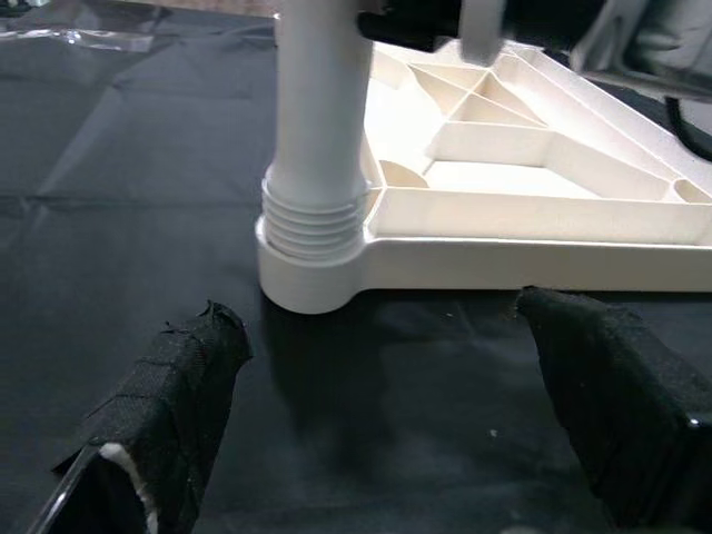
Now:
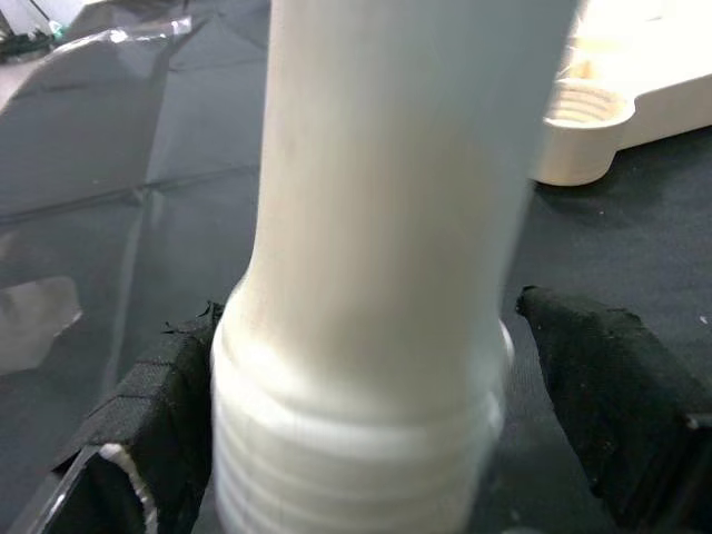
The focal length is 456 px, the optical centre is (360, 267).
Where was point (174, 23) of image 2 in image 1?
[133, 39]
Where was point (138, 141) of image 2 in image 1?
[48, 150]
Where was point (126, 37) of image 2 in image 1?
[80, 40]
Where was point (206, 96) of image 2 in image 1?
[136, 120]
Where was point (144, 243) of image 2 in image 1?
[9, 257]
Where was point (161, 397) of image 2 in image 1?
on the gripper
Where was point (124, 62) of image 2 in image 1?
[69, 65]
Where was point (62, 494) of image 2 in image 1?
on the gripper
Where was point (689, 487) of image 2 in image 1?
on the gripper
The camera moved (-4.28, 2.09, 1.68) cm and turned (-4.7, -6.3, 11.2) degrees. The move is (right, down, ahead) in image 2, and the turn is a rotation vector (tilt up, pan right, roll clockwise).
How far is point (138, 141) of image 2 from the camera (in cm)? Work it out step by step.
Match in image 1: (48, 150)
Lens distortion: small
With the camera's turn undone = (48, 150) rotated by (4.7, 6.3, -11.2) degrees = (93, 175)
Parallax in x = 93 - 138 = -45 px
Pixels from centre = 93 - 360 = -267 px
Depth = (focal length * move right - pixels from centre * move ahead) / parallax = (456 * (-4.28) - (-267) * 1.68) / (-45) = (-1951.68 - (-448.56)) / (-45) = -1503.12 / (-45) = 33.4 cm
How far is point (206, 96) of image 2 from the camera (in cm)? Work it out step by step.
Match in image 1: (136, 120)
Lens distortion: small
With the camera's turn undone = (136, 120) rotated by (4.7, 6.3, -11.2) degrees = (163, 127)
Parallax in x = 163 - 206 = -43 px
Pixels from centre = 163 - 360 = -197 px
Depth = (focal length * move right - pixels from centre * move ahead) / parallax = (456 * (-4.28) - (-197) * 1.68) / (-43) = (-1951.68 - (-330.96)) / (-43) = -1620.72 / (-43) = 37.7 cm
